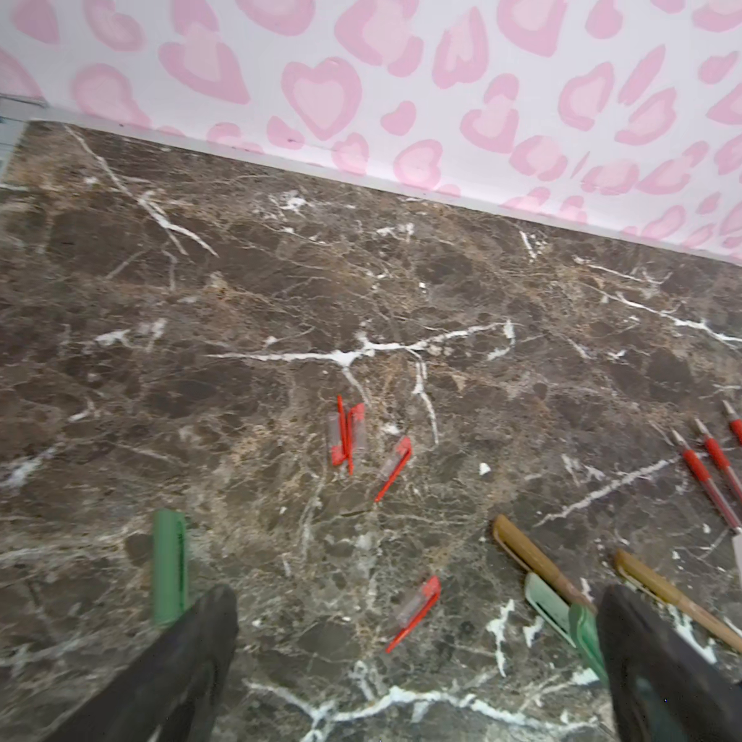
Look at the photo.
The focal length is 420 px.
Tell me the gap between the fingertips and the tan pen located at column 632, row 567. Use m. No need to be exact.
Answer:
Around 0.31 m, I'd say.
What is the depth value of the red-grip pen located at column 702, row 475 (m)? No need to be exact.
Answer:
0.41 m.
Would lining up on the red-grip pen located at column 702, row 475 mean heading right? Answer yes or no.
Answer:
yes
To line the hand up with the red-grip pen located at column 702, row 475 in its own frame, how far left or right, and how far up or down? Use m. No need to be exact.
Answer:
Move the gripper 0.28 m right and 0.18 m down.
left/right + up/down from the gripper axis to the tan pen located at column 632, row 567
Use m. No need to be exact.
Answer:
The sideways and vertical offset from the gripper's axis to the tan pen located at column 632, row 567 is 0.17 m right and 0.19 m down.
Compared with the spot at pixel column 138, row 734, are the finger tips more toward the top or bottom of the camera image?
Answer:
The finger tips are closer to the top edge than the spot at pixel column 138, row 734.
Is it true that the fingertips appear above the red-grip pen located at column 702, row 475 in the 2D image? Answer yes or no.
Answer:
No.
